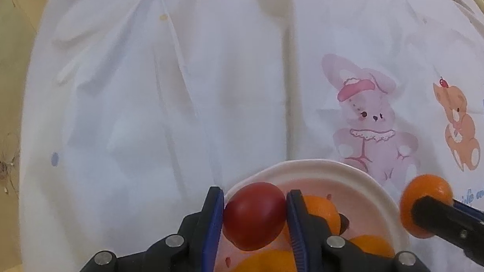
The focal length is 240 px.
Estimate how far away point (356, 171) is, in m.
0.187
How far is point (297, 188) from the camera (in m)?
0.185
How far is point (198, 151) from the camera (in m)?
0.179
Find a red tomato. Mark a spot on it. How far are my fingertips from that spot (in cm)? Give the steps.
Where the fingertips would meet: at (253, 198), depth ~ 13.1 cm
Red tomato: at (255, 213), depth ~ 11.1 cm
Forward = object depth - fingertip depth = 11.1 - 13.1 = -2.0 cm
Right of the fingertips ~ 0.1 cm
Down from the fingertips ~ 0.2 cm
Distance = sqrt(forward**2 + right**2 + down**2) = sqrt((-2.0)**2 + 0.1**2 + 0.2**2) = 2.0 cm
